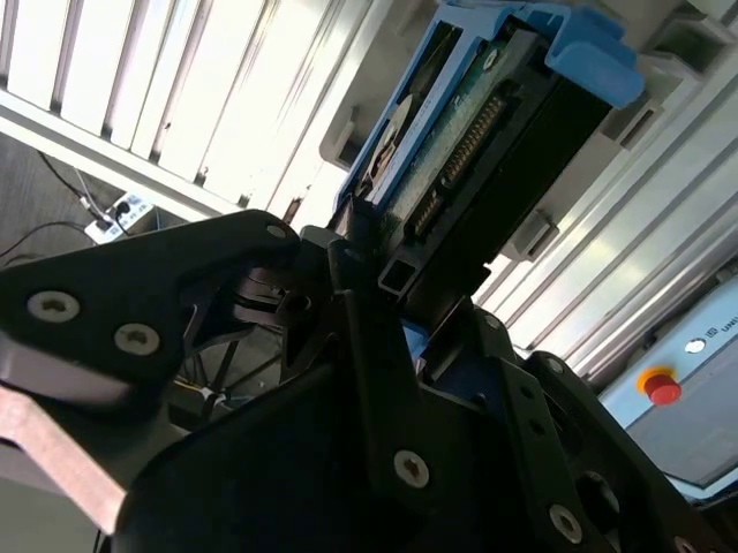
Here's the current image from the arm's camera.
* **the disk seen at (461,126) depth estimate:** 0.112 m
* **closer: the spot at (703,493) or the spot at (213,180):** the spot at (213,180)
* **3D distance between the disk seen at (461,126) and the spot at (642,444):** 0.530 m
